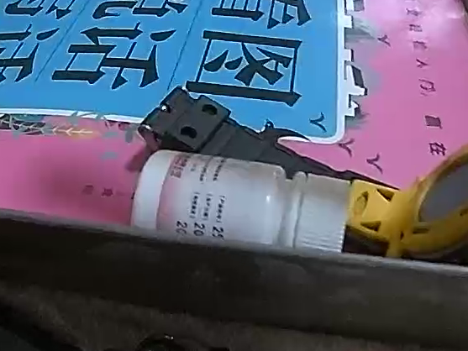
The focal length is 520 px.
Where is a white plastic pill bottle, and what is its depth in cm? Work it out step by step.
Pixel: (190, 196)
Opposite edges: (136, 189), (346, 216)
Apparent size = √((346 − 136)² + (216 − 189)²) = 212 px
Real size ≈ 4.5 cm
Depth = focal length × real size ÷ apparent size = 520 × 4.5 ÷ 212 = 11.0 cm
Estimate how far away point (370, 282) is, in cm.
9.7
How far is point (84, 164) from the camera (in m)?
0.155
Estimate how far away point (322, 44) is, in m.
0.179
